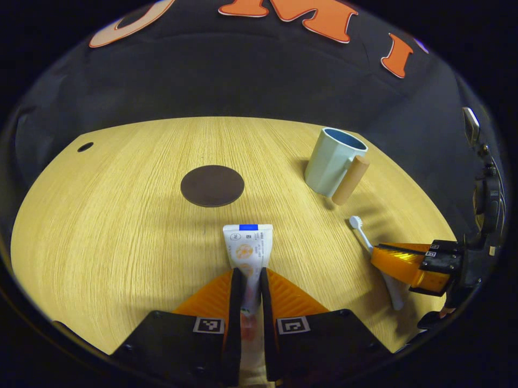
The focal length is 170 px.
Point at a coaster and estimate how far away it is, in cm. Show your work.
Position in the image: (212, 185)
Edge pixels: (180, 186), (244, 186)
Span in pixels = 244 − 180 = 64 px
Physical span ≈ 9.5 cm
Distance = focal length × physical span ÷ span in pixels = 170 × 9.5 ÷ 64 = 25.2 cm
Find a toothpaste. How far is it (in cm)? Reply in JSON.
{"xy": [249, 250], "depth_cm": 13.4}
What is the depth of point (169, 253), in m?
0.165
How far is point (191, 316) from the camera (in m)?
0.066
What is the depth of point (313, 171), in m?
0.258
